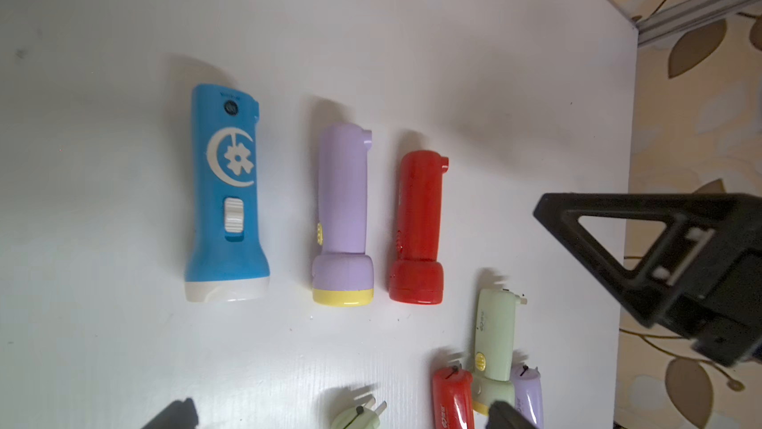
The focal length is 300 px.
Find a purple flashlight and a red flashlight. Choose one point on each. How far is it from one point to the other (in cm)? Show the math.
Purple flashlight: at (343, 269), depth ≈ 20.5 cm
Red flashlight: at (417, 269), depth ≈ 24.4 cm
Offset across the image ≈ 6.1 cm
Depth offset = 24.4 - 20.5 = 3.9 cm
Distance = √(offset across the image² + depth offset²) = √(6.1² + 3.9²) = 7.2 cm
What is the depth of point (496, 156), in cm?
34.3
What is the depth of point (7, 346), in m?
0.15
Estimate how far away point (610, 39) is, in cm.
47.6
